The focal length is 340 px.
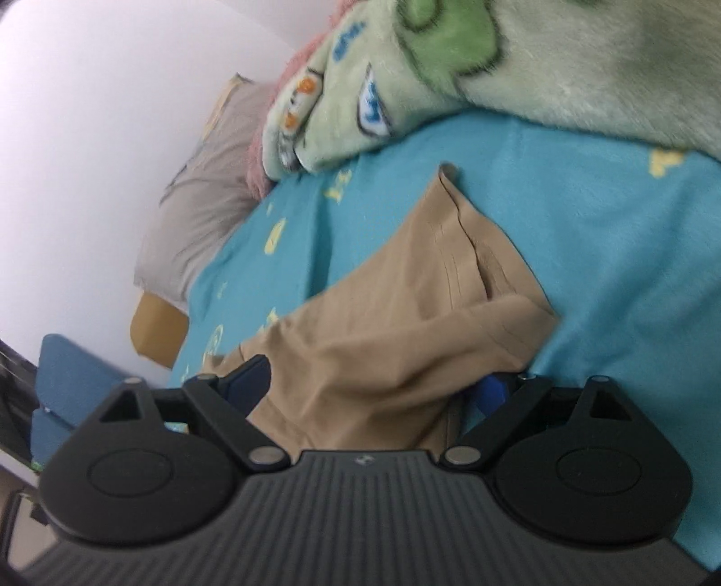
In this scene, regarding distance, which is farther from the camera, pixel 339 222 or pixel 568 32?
pixel 339 222

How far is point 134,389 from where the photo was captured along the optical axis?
7.2 centimetres

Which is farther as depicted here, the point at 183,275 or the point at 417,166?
the point at 183,275

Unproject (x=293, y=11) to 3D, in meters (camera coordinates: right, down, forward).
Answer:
(-0.204, -0.751, 0.700)

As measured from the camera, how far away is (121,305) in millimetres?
928

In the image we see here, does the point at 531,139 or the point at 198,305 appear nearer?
the point at 531,139

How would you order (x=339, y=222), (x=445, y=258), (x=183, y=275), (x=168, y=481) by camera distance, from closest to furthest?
(x=168, y=481) → (x=445, y=258) → (x=339, y=222) → (x=183, y=275)

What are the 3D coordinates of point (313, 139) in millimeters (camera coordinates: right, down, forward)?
(-65, -170, 379)

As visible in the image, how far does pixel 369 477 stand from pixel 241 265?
0.60 metres

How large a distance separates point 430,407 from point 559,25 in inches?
6.28

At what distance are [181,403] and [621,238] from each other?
0.505ft

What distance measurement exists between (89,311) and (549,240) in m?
1.31

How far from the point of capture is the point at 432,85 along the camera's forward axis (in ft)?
0.67

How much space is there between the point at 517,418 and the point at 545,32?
14.4 centimetres

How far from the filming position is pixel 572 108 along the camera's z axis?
0.12 m

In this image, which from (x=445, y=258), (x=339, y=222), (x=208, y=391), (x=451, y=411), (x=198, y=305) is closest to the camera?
(x=208, y=391)

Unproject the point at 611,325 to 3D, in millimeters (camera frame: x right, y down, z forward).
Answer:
(84, 16, 92)

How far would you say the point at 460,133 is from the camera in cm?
22.6

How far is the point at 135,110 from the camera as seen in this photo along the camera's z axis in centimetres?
77.8

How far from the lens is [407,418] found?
12.0 cm

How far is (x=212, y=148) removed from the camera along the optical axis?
772 mm

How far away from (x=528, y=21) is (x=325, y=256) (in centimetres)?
26.8

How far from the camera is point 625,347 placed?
86 mm
